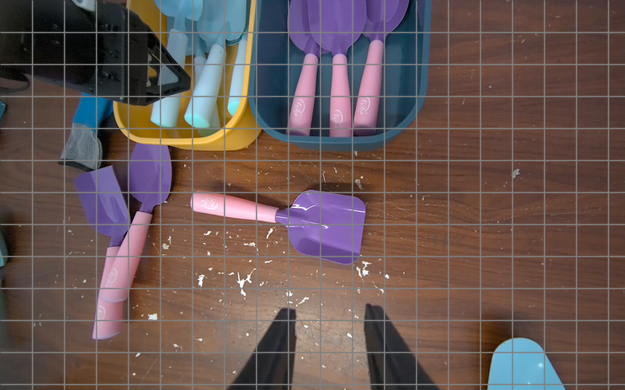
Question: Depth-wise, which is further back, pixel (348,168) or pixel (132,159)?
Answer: Of pixel (348,168) and pixel (132,159), the one farther from the camera is pixel (132,159).

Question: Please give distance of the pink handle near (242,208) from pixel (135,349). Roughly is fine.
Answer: A straight line from the pink handle near (242,208) to pixel (135,349) would be 9 inches long.

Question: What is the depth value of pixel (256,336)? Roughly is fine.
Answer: Pixel (256,336) is at a depth of 10 inches.

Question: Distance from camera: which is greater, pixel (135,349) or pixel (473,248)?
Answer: Comparing how far pixel (135,349) and pixel (473,248) are from the camera, the farther is pixel (135,349).

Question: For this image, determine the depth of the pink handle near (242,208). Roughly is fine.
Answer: From the look of it, the pink handle near (242,208) is 10 inches from the camera.

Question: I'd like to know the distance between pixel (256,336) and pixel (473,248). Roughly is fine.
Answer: The real-world distance between pixel (256,336) and pixel (473,248) is approximately 10 inches.

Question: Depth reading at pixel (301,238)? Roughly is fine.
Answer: Pixel (301,238) sits 10 inches from the camera.

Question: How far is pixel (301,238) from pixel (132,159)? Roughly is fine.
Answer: Measured in 3D, the distance from pixel (301,238) to pixel (132,159) is 11 inches.

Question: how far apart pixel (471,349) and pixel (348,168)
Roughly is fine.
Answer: Going straight from pixel (471,349) to pixel (348,168) covers 9 inches.

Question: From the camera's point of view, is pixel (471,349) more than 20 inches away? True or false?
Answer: False.

